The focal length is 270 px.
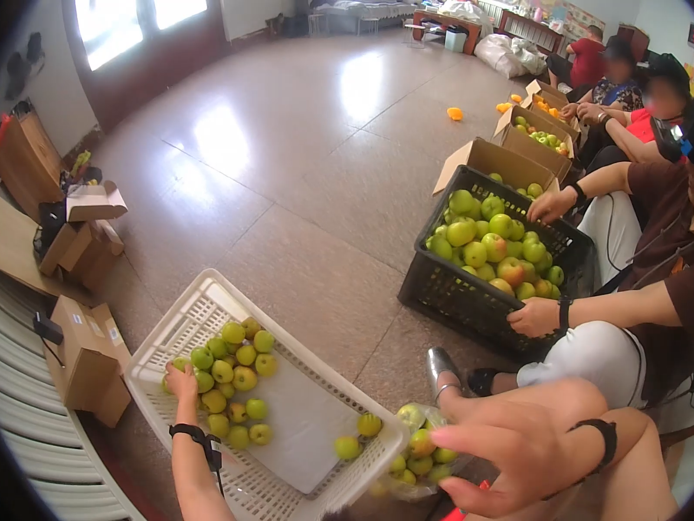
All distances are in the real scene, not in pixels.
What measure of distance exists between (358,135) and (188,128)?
1.24m

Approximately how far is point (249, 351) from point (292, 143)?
987mm

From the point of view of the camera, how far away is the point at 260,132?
4.315 ft

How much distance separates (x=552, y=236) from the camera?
0.62 meters

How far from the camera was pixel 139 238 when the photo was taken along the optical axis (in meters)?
0.92

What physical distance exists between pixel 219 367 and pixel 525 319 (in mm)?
703

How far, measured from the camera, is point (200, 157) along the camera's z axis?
123.0 centimetres

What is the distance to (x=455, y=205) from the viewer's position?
2.138ft

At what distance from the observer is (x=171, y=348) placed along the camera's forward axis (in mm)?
518

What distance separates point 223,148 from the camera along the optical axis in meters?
1.25

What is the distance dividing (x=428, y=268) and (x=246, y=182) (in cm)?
86.9

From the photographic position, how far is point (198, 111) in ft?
5.33

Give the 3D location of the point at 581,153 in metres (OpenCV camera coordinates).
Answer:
(1.253, -0.569, 0.922)

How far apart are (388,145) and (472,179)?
23.00 inches

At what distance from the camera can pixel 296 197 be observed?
99.7cm

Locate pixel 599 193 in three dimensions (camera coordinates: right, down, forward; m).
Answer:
(0.650, -0.168, 0.435)

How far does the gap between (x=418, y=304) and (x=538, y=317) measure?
35.7 centimetres

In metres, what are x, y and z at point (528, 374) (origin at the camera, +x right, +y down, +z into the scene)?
(0.400, 0.261, 0.453)
